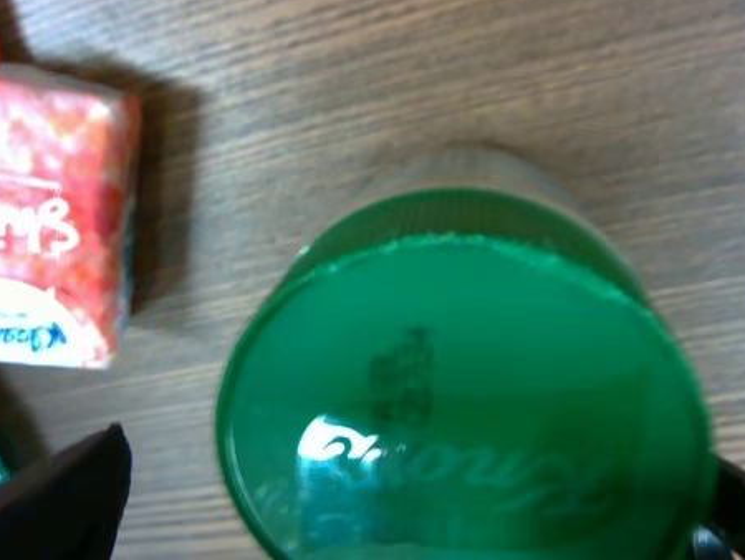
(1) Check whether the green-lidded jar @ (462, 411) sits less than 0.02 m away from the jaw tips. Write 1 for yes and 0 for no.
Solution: 0
